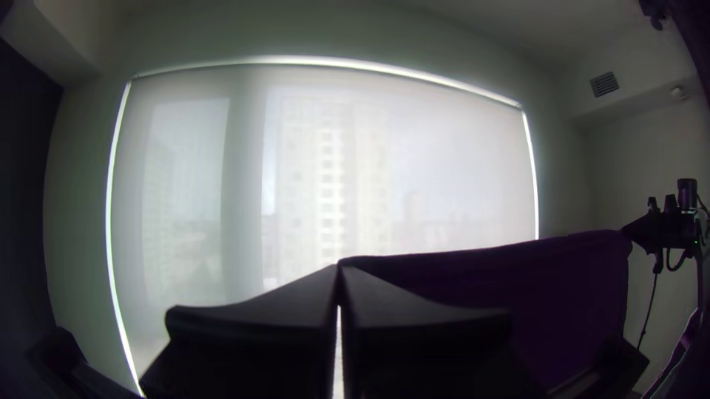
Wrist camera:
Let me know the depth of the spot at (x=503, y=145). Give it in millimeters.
833 millimeters
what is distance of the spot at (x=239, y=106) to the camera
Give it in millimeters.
734 millimeters
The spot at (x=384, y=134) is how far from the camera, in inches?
30.8 inches
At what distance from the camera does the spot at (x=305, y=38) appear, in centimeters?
74.4 centimeters
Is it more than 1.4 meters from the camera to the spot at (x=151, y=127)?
No
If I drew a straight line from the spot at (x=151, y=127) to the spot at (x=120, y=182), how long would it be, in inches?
9.3 inches
